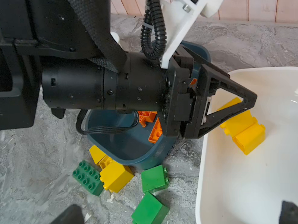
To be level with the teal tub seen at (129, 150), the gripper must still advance 238 mm.
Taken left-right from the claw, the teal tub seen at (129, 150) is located 90 mm left.
